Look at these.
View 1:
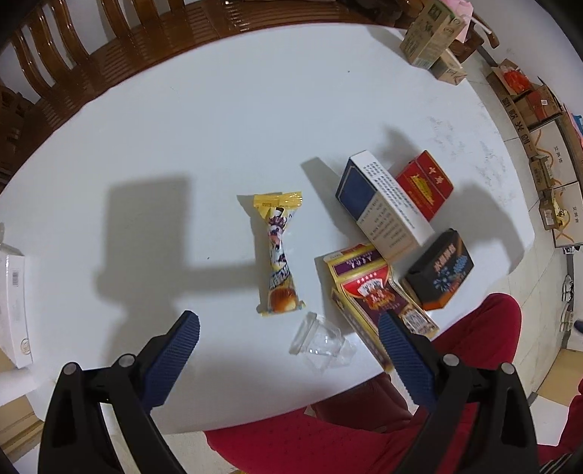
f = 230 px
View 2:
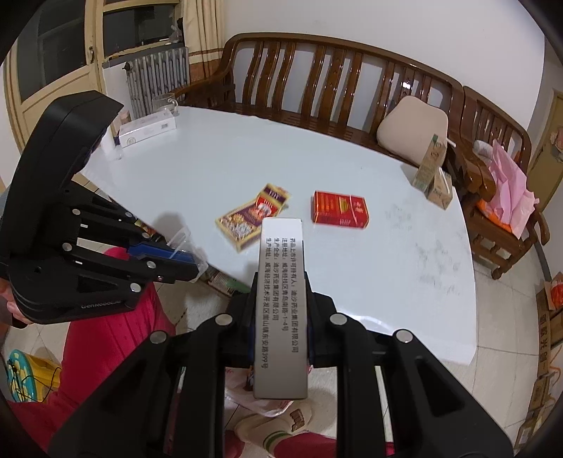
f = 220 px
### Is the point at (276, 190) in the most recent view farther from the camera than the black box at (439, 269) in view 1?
Yes.

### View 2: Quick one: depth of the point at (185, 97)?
Approximately 106.0cm.

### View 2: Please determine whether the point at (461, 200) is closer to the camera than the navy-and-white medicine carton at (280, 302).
No.

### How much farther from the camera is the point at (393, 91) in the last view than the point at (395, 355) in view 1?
93.0cm.

